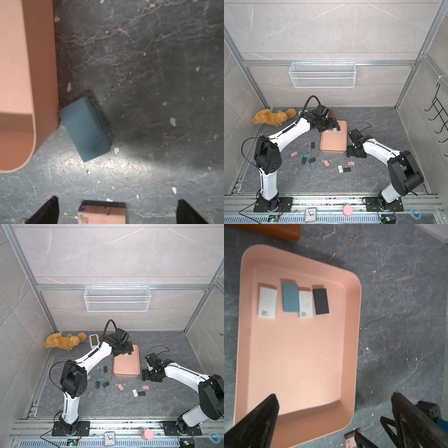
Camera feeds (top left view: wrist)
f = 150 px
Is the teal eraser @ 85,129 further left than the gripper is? yes
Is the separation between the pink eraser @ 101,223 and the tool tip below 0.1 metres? yes
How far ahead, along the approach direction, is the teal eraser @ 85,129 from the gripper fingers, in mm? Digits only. 39
